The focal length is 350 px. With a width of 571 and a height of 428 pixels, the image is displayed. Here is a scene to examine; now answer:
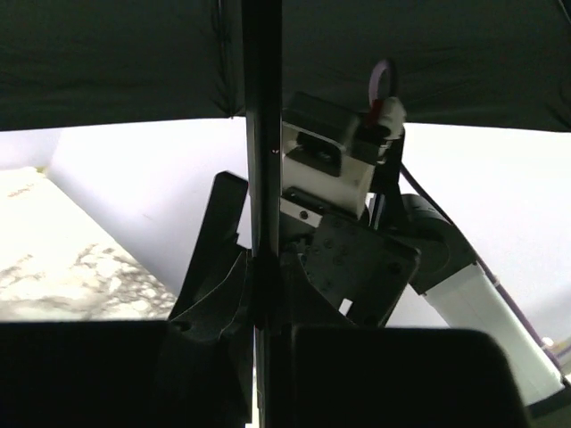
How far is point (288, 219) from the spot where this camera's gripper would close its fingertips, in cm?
8.9

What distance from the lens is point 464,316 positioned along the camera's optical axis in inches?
12.08

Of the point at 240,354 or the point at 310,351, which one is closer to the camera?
the point at 310,351

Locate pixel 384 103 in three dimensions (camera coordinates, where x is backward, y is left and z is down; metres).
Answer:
(-0.197, -0.055, -0.065)

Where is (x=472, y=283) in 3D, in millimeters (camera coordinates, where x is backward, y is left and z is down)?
(-296, -157, 55)

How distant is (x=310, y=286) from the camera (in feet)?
0.340

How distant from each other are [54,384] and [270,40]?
3.46 inches

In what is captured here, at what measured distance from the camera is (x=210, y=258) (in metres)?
0.217

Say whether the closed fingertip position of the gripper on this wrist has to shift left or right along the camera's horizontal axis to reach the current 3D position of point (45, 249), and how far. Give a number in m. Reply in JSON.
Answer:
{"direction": "left", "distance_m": 0.432}

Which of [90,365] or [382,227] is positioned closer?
[90,365]

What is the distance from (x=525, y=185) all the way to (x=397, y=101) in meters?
0.514

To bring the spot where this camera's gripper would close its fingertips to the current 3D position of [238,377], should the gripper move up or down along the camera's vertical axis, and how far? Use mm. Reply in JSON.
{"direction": "down", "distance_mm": 19}

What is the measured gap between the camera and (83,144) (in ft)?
2.525

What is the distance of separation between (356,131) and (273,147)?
0.330 ft

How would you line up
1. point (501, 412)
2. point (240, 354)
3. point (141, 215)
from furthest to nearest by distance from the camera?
point (141, 215) > point (240, 354) > point (501, 412)

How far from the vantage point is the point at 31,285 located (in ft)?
1.831

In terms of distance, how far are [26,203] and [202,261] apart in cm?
65.0

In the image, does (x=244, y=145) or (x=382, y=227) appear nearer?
(x=382, y=227)

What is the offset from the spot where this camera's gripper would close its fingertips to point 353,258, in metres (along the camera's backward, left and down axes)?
(-0.056, -0.045, 0.005)

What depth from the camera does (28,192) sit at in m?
0.699

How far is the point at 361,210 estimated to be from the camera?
0.222 metres

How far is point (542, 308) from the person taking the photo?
0.627 m

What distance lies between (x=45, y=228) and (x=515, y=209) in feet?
2.815

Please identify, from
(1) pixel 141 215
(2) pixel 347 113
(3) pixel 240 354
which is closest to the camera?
(3) pixel 240 354

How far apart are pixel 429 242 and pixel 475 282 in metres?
0.062

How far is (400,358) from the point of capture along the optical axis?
1.27 inches

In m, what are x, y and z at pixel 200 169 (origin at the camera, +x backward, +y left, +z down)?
(-0.731, 0.183, -0.101)
